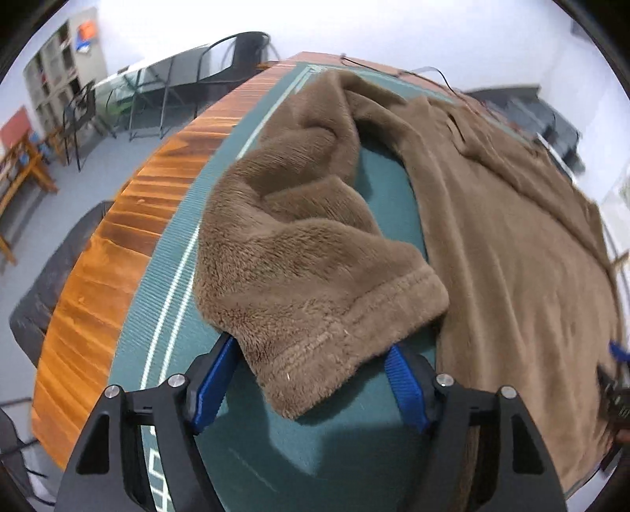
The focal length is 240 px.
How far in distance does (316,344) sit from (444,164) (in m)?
0.232

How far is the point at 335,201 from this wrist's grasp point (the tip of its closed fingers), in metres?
0.077

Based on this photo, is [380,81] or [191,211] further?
[380,81]

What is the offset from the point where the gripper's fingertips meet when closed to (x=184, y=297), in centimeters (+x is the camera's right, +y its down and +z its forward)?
(-8.1, -1.7, 0.9)

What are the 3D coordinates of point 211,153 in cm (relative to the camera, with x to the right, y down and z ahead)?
(-10.6, -12.2, 22.1)

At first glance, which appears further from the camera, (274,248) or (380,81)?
(380,81)

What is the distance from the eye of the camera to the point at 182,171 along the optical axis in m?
0.205

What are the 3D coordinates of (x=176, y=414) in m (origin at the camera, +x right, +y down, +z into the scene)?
(-0.042, 0.045, 0.056)

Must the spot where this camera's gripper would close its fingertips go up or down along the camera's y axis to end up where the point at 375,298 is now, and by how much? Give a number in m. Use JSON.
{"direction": "up", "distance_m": 0.021}

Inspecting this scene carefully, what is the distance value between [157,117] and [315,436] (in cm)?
270.9

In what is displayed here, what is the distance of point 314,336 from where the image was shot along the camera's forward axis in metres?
0.102

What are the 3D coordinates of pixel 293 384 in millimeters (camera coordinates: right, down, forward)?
(-7, 49, 94)

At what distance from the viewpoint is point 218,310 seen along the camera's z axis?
105mm

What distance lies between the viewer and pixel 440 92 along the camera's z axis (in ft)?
1.549

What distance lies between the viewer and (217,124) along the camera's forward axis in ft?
0.849

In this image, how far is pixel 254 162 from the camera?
136 mm

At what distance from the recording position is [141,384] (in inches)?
4.22

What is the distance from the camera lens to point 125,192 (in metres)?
0.188

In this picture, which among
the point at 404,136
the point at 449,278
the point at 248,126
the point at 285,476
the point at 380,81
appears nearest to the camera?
the point at 285,476

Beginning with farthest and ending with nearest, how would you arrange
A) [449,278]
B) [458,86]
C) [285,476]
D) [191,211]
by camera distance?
[458,86]
[191,211]
[449,278]
[285,476]

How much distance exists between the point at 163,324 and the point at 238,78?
73.63 inches

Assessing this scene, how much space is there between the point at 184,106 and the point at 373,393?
8.933 feet

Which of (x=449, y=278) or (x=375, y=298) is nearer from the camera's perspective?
(x=375, y=298)

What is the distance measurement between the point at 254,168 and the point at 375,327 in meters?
0.112

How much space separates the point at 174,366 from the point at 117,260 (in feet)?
0.346

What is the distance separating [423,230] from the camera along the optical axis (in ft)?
0.564

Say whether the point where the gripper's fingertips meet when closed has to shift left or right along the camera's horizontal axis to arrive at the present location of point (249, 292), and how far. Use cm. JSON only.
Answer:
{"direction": "left", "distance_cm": 2.8}
